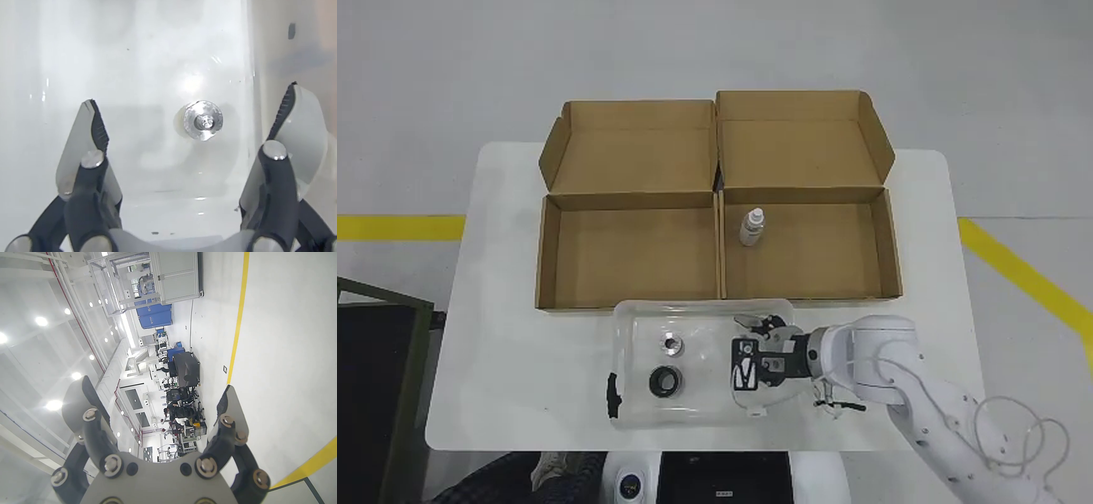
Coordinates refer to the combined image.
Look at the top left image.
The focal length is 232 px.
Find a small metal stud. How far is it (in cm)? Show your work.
Position in the image: (203, 121)
Opposite edges: (185, 130), (219, 109)
Size in the image = √((219 − 185)² + (130 − 109)²) = 40 px
Physical size ≈ 2.5 cm
Distance = focal length × physical size ÷ size in the image = 232 × 2.5 ÷ 40 = 14.5 cm
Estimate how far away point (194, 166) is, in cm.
19.0
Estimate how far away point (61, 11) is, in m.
0.182
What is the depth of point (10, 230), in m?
0.174
